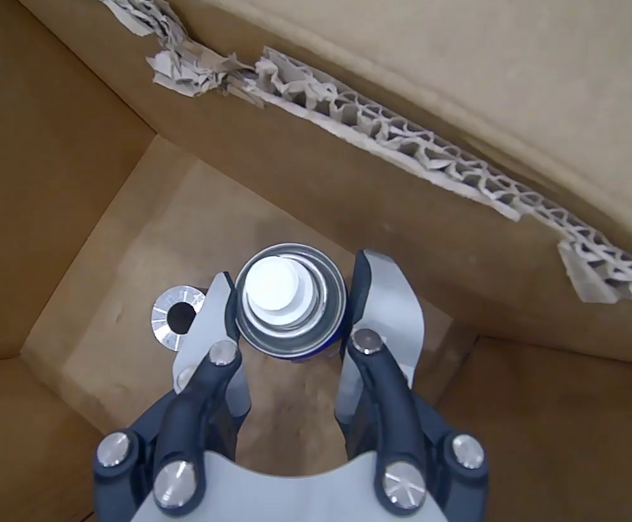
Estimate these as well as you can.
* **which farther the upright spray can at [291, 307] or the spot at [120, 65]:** The spot at [120, 65]
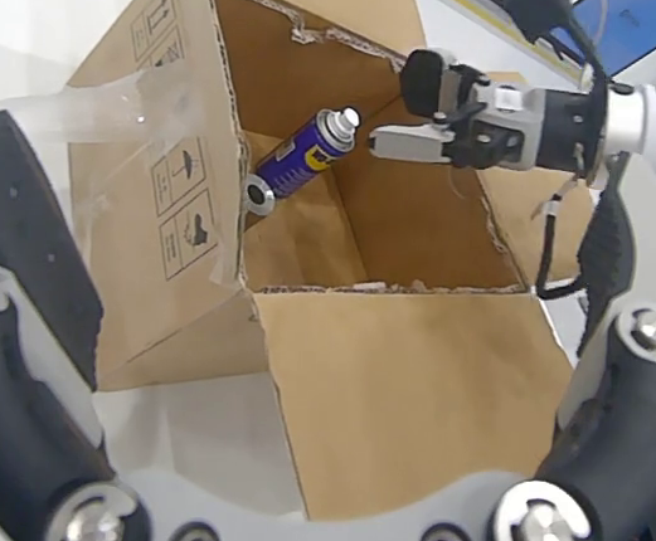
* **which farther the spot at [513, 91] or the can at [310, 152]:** The can at [310, 152]
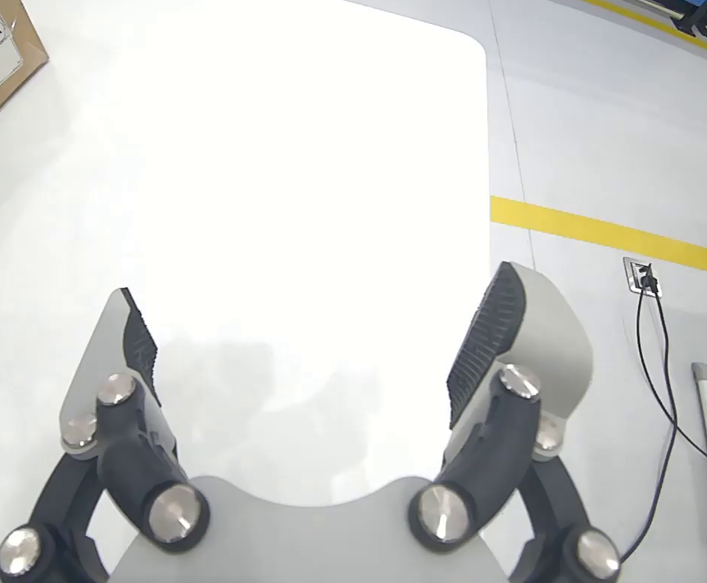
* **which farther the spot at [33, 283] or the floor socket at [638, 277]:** The floor socket at [638, 277]
